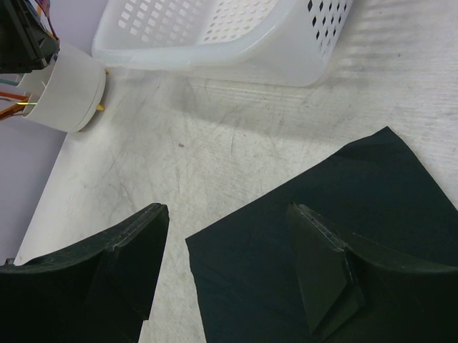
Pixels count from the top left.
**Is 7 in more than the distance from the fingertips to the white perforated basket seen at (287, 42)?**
Yes.

